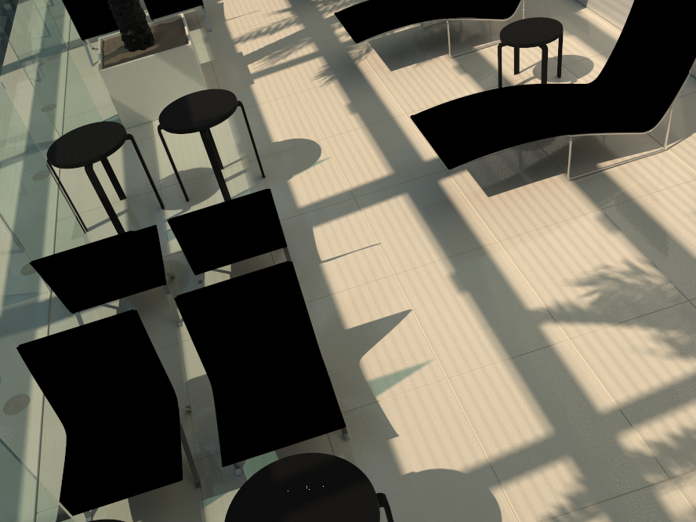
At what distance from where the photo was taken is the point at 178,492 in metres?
3.91

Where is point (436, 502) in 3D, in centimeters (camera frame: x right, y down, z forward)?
(48, 130, 355)

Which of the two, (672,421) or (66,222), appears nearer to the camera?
(672,421)

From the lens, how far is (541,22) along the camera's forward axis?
676cm

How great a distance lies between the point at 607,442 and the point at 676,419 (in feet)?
1.36

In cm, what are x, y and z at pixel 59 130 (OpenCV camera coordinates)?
(-319, -141, 797)

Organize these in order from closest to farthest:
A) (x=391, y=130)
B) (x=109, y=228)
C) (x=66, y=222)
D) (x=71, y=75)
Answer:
(x=66, y=222)
(x=109, y=228)
(x=391, y=130)
(x=71, y=75)

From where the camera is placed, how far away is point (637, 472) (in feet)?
11.4

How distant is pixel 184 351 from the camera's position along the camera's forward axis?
4897mm

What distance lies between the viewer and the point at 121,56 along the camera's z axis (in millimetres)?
7857

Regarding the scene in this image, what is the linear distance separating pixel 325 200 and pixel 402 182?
2.22ft

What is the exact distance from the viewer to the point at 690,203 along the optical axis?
516 centimetres

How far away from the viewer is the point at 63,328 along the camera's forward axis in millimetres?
5369

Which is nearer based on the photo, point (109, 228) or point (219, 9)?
point (109, 228)

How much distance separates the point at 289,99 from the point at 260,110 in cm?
34

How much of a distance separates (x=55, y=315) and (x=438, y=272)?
3.07 m

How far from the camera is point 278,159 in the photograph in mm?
6799

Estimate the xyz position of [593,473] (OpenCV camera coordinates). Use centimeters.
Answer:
(132, 113, 352)

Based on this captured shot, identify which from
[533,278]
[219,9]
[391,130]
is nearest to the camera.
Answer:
[533,278]

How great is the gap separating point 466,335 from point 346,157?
2.65m

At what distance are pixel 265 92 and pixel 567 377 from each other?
5152 millimetres

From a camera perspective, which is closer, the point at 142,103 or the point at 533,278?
the point at 533,278

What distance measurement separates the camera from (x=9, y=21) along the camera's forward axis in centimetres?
731
